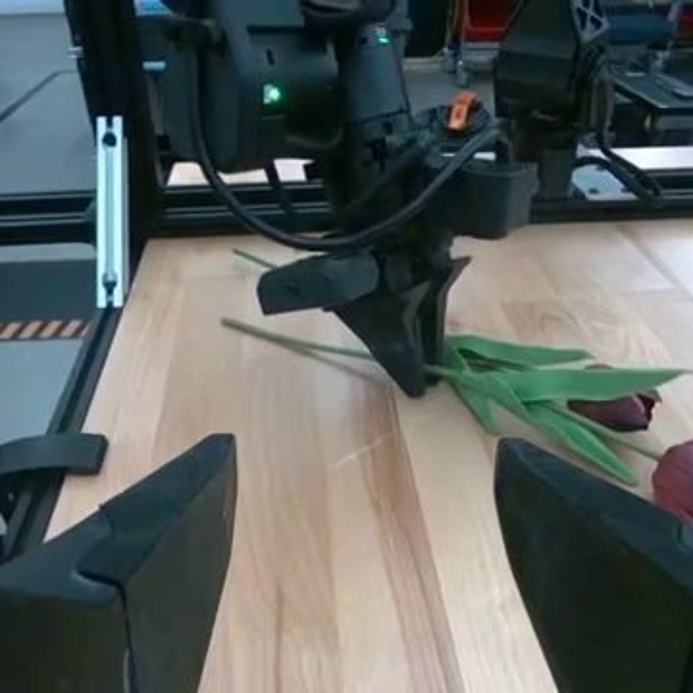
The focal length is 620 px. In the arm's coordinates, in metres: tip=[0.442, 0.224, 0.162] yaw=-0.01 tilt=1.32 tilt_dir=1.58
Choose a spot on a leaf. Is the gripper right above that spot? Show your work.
Leaf: pixel (566, 384)
Going straight down, the gripper lands: below the picture
Error right in the picture ≈ 0.117 m
Error up in the picture ≈ 0.187 m
Picture right, in the arm's axes = (cos(yaw), sin(yaw)) = (cos(-0.01), sin(-0.01)) = (1.000, -0.010)
Picture up, in the arm's axes = (-sin(yaw), cos(yaw)) = (0.010, 1.000)
Move = error right × picture right + error up × picture up = 0.117 × (1.000, -0.010) + 0.187 × (0.010, 1.000) = (0.119, 0.186) m
Goal = tip + move = (0.442, 0.224) + (0.119, 0.186) = (0.561, 0.410) m
Length of the move = √(0.119² + 0.186²) = 0.221 m
Lined up (within 0.02 m)? 0.221 ≥ 0.02, so no
